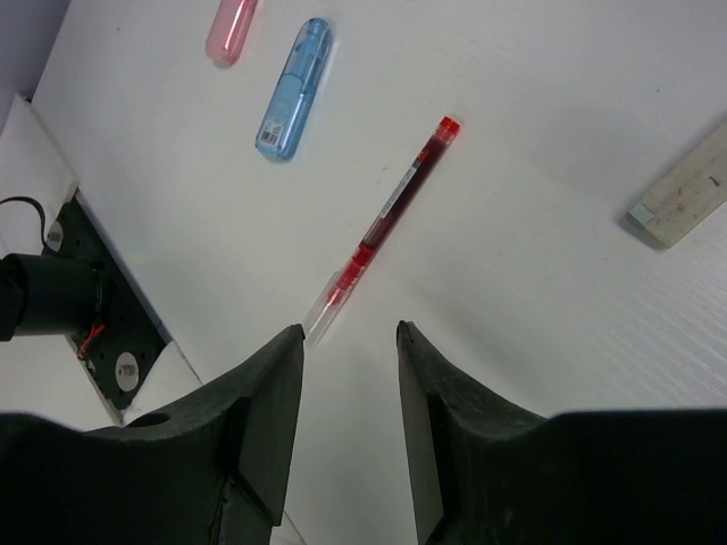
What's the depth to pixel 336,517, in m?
0.240 m
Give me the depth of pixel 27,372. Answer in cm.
44.9 cm
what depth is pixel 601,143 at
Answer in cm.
18.3 cm
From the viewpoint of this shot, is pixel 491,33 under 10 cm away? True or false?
false
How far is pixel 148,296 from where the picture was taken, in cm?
34.4 cm
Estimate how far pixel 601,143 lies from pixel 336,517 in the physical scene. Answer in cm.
22.3 cm
